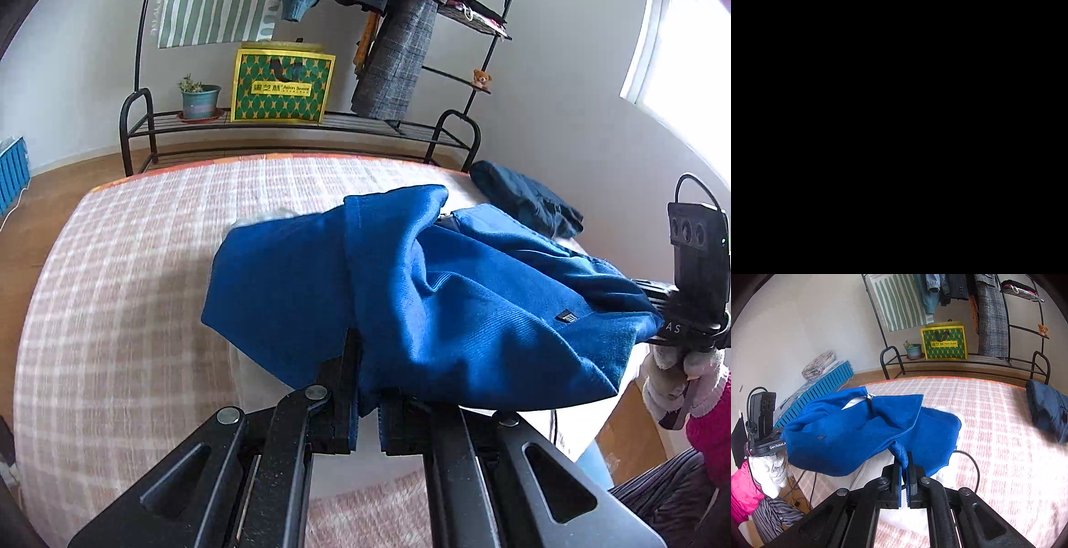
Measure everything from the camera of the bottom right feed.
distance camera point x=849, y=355 1.815 meters.
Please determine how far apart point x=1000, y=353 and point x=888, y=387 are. 0.777 meters.
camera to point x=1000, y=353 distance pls 0.589 meters.
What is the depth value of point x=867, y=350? 1.655 meters.
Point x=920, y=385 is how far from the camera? 0.531 meters.
